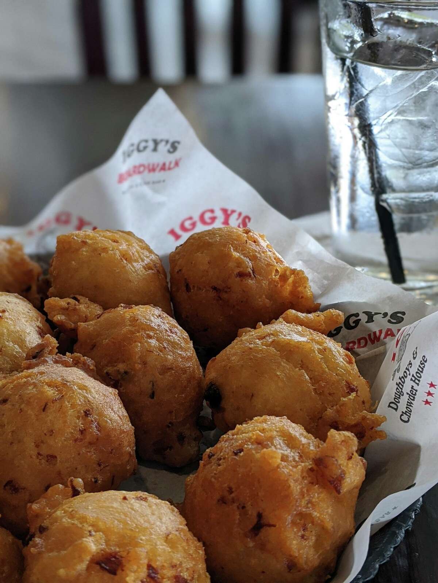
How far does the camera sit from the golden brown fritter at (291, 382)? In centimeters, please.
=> Close to 34.4 centimeters.
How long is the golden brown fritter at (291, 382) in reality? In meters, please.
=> It's 0.056 meters long.
